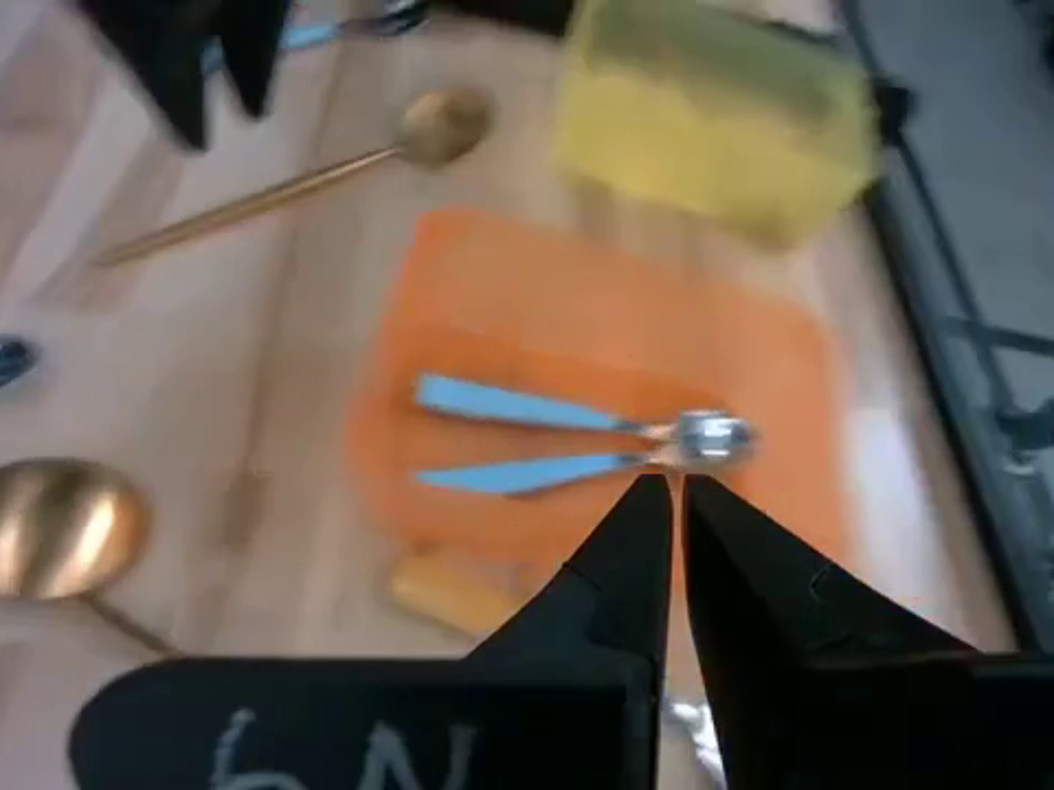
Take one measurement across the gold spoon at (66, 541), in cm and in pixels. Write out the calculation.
Real span ≈ 4.7 cm
Endpoints: (45, 600), (95, 464)
Span in the image = sqrt((95 - 45)^2 + (600 - 464)^2) = 145 px
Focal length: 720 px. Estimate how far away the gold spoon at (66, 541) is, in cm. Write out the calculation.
Distance = focal length * real span / span in the image = 720 * 4.7 / 145 = 23.3 cm
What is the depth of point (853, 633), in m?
0.061
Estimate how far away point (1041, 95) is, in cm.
291.7
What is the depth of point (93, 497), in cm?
24.4
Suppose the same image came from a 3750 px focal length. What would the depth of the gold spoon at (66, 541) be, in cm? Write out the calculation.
Distance = focal length * real span / span in the image = 3750 * 4.7 / 145 = 121.6 cm
